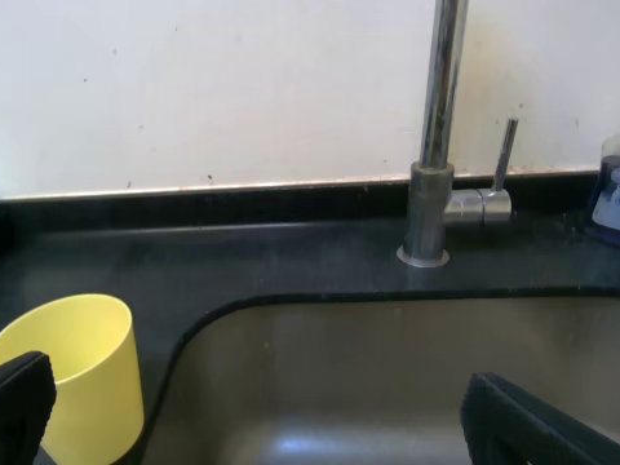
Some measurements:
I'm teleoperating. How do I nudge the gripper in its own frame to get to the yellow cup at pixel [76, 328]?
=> Left: 11.9 cm, down: 10.3 cm, forward: 13.8 cm
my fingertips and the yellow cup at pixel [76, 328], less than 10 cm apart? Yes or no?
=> No
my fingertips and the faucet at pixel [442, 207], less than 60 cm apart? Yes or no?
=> Yes
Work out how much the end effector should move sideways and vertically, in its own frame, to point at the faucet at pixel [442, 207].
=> Right: 16.2 cm, down: 8.2 cm
